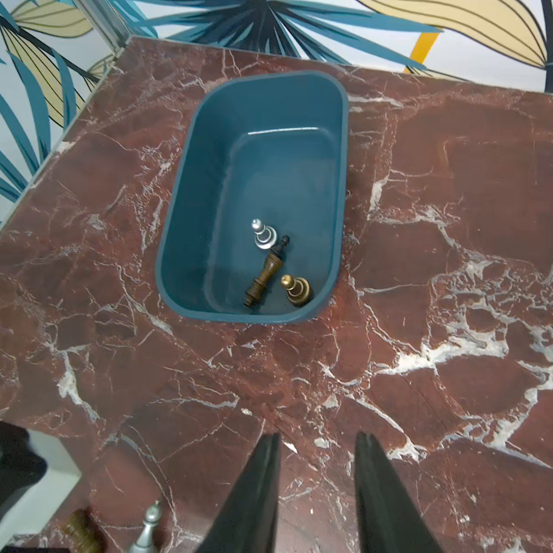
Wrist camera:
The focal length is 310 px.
**Left/right offset of the silver pawn at 265,235 with respect to the end effector? (Unit: millimeters) Format: JSON Count right as positive.**
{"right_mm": -53}

**In order to align with the gold pawn at 296,285, should the arm translate left or right? Format: JSON**
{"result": "left"}

**400 millimetres forward along the gripper axis — would that still leave it short of the silver pawn at 265,235? Format: JSON**
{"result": false}

**How far should the end effector advance along its axis to be level with the gold pawn at 296,285? (Unit: millimeters) Format: JSON**
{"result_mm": 202}

